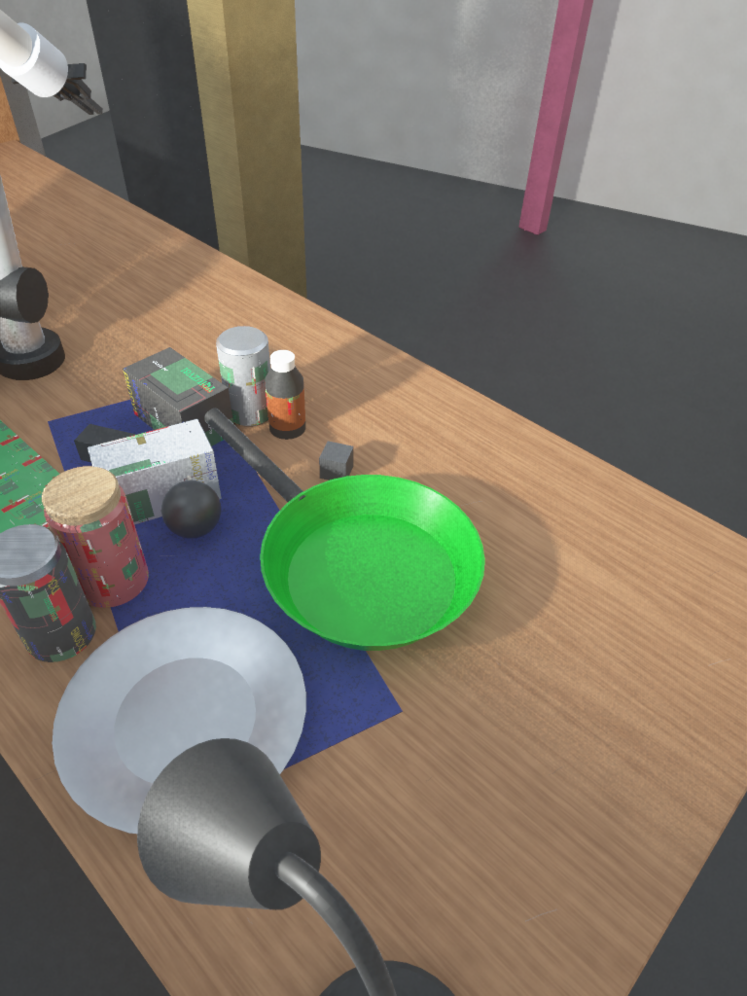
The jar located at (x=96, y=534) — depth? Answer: About 674 millimetres
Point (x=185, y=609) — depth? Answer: About 728 millimetres
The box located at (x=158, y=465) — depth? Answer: About 798 millimetres
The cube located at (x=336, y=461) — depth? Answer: About 880 millimetres
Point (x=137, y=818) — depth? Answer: About 585 millimetres
